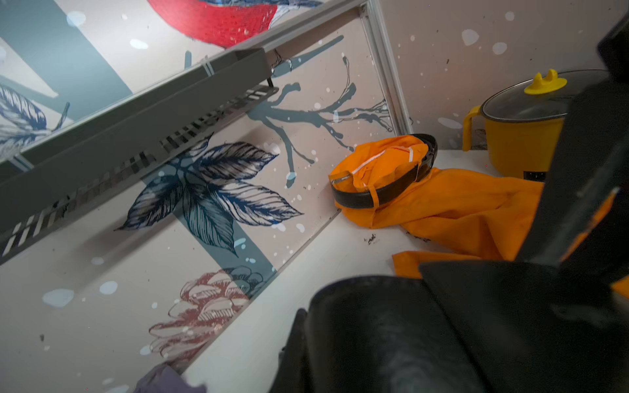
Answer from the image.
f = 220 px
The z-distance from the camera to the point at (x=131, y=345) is 42.4 cm.
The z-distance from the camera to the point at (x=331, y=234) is 55.0 cm.
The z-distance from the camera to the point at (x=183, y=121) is 28.3 cm.
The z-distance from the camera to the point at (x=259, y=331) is 42.5 cm.
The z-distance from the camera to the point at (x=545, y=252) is 7.4 cm.
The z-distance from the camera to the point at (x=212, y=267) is 49.1 cm.
